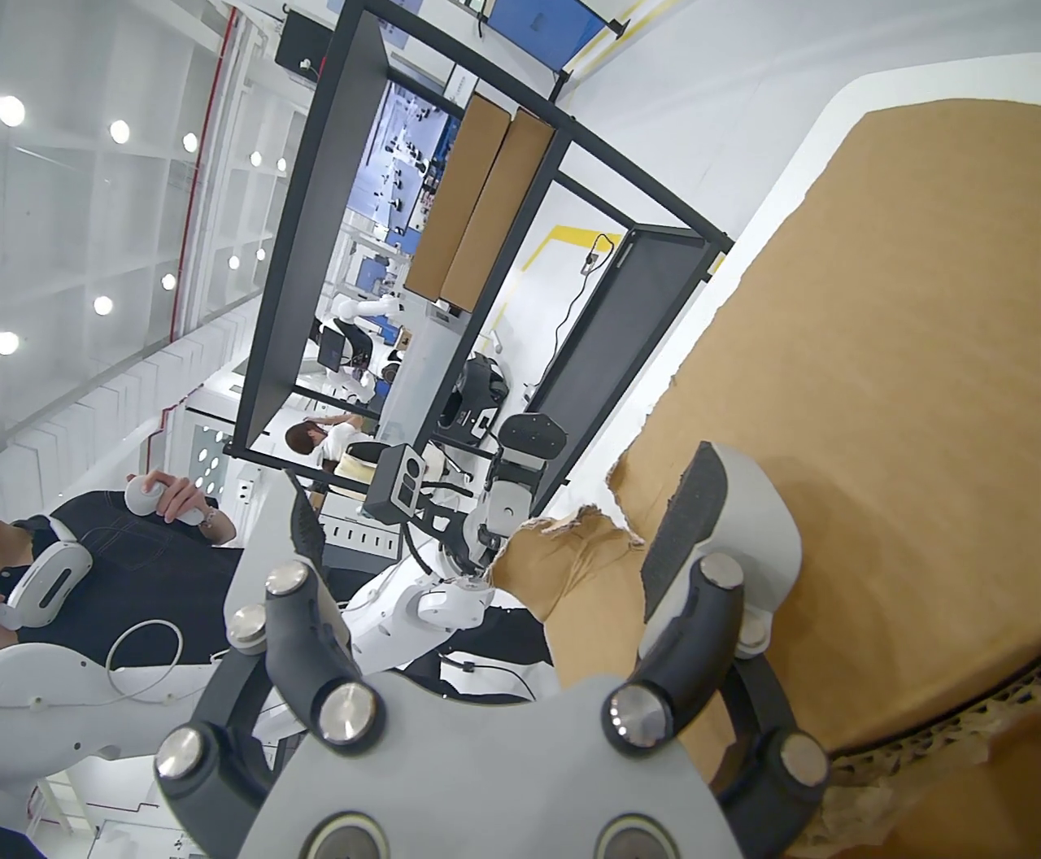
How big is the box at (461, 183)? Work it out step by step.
Actual size ≈ 30.3 cm
Endpoints: (420, 294), (492, 104)
Size in the image = √((492 − 420)² + (294 − 104)²) = 203 px
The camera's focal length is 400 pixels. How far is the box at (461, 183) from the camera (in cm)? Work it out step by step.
Distance from the camera = focal length × actual size ÷ size in the image = 400 × 30.3 ÷ 203 = 59.7 cm
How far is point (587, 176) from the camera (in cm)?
237.7
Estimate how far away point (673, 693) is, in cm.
6.4
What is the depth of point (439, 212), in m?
0.61
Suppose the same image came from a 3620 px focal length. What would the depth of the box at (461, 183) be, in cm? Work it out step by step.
Distance from the camera = focal length × actual size ÷ size in the image = 3620 × 30.3 ÷ 203 = 540.3 cm
